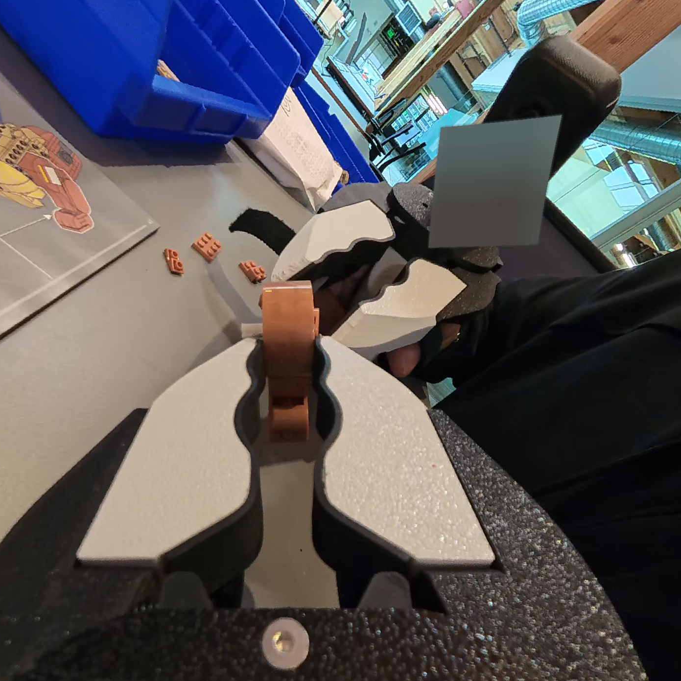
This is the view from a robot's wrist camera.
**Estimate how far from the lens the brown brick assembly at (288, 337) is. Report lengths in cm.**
12.3 cm.

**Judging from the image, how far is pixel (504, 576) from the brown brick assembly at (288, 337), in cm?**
Estimated: 8.3 cm.

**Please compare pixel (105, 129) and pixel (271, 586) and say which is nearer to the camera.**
Pixel (271, 586) is closer.

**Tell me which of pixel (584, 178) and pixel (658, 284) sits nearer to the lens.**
Pixel (658, 284) sits closer.

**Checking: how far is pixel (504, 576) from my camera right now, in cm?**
Estimated at 6.1 cm.

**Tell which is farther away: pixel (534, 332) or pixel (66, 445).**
That's pixel (534, 332).

